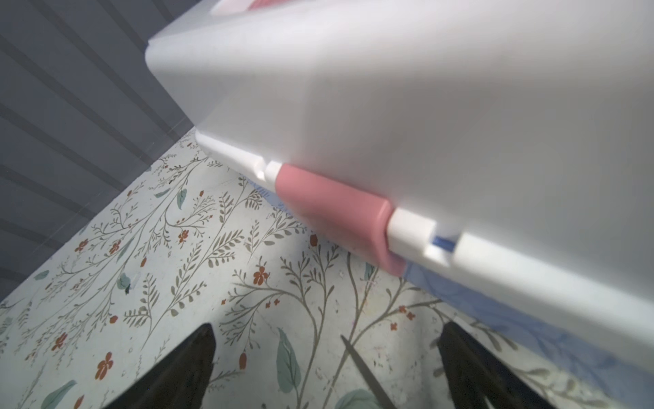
Prompt: Camera-to-pixel [121, 302] range? In centimeters, please.
Response: 21.3 centimetres

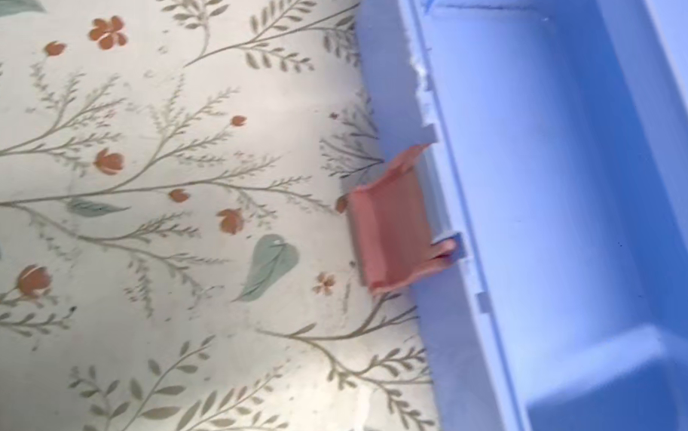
Prompt: Camera-to-pixel [209, 257] range? In centimeters, please.
Response: 22.5 centimetres

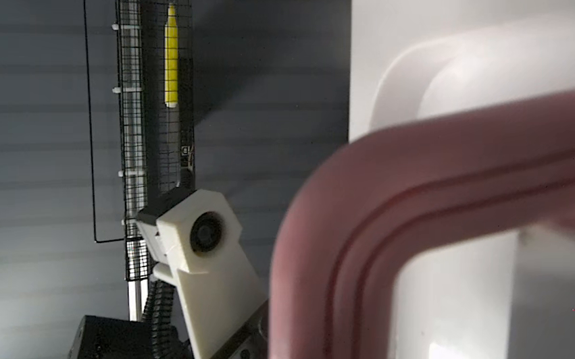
Prompt: Camera-to-pixel [123, 189] range? In centimeters, please.
Response: 74.8 centimetres

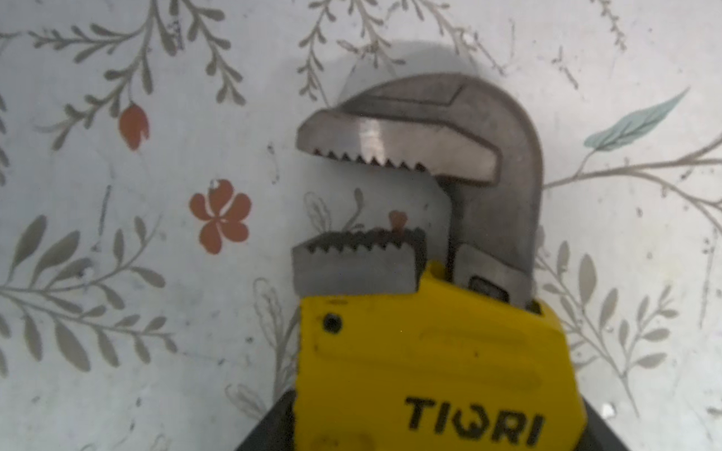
Prompt: Camera-to-pixel [538, 411] range? In centimeters, please.
Response: 6.9 centimetres

